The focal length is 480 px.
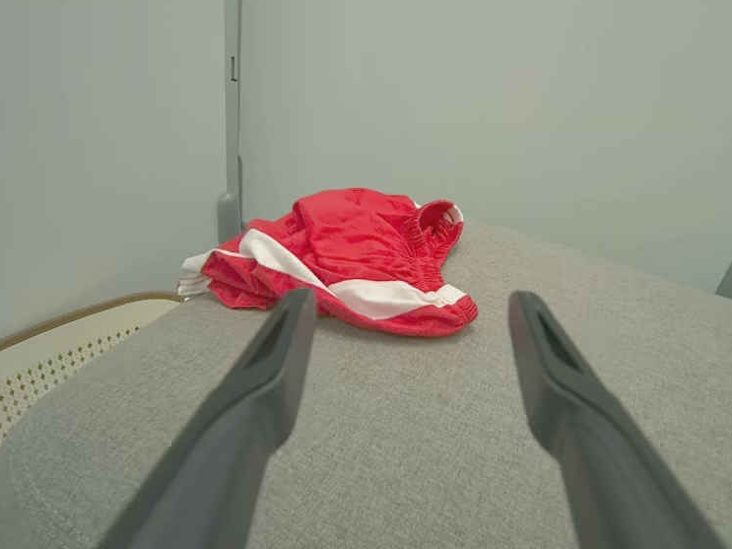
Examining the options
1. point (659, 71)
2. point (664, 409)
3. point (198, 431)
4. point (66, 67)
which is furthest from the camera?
point (659, 71)

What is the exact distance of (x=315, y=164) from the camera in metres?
1.012

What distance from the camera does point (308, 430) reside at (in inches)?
10.45

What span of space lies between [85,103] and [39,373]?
351 mm

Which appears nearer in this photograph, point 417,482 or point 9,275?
point 417,482

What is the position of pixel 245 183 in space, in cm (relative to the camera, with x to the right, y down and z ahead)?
(-27.3, -20.9, 111.7)

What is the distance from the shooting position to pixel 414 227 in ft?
1.461

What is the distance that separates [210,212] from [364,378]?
616 mm

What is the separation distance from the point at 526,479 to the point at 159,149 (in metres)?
0.654

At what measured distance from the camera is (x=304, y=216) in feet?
1.360

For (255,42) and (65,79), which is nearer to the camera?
(65,79)

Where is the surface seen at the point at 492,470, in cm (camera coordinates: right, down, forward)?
(6.7, 10.4, 24.8)

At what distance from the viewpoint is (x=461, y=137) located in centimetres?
85.0

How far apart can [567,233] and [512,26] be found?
0.352 m

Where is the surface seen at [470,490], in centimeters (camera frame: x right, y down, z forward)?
(5.4, 11.0, 24.0)

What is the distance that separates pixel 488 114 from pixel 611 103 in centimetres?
19.4

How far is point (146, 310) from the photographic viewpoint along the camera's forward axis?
0.745 m

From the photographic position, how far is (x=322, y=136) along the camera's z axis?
981 mm

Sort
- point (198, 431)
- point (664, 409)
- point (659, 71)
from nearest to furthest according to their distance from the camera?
point (198, 431) < point (664, 409) < point (659, 71)

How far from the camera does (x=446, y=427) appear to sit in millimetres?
270

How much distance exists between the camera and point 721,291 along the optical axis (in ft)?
2.422

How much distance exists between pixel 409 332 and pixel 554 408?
24.5cm

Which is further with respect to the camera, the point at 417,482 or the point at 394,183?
the point at 394,183
